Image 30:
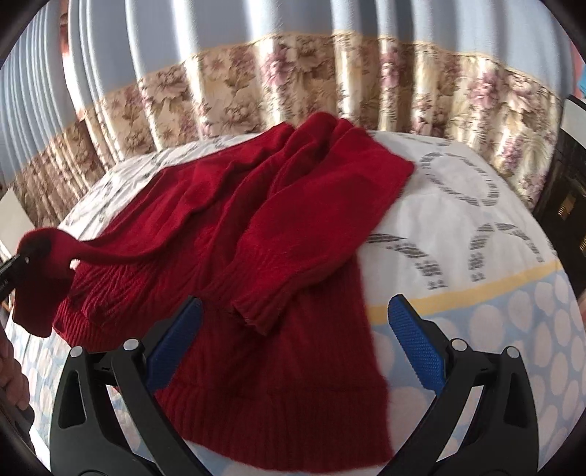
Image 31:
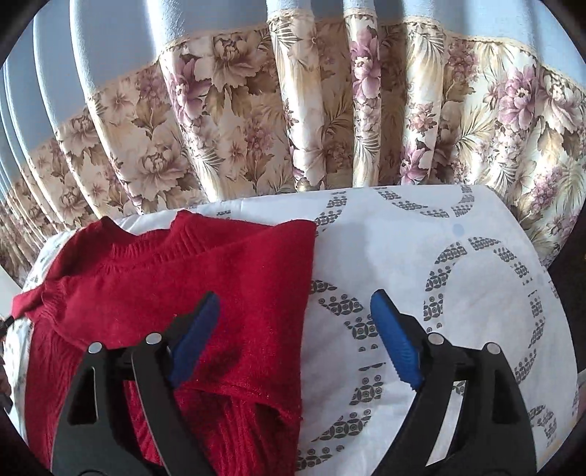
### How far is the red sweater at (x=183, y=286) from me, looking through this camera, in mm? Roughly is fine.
about 181mm

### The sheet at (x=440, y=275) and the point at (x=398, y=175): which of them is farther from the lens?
the point at (x=398, y=175)

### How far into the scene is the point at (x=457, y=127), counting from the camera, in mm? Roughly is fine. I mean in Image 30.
about 482mm

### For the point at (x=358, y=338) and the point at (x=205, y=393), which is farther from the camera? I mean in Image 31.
the point at (x=358, y=338)

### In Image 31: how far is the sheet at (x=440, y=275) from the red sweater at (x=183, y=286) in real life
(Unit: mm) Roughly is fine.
about 234mm

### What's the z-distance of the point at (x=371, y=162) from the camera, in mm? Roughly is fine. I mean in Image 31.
about 385mm

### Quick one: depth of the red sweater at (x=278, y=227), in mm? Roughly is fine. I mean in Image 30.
about 205mm

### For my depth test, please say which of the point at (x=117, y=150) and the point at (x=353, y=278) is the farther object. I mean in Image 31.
the point at (x=117, y=150)

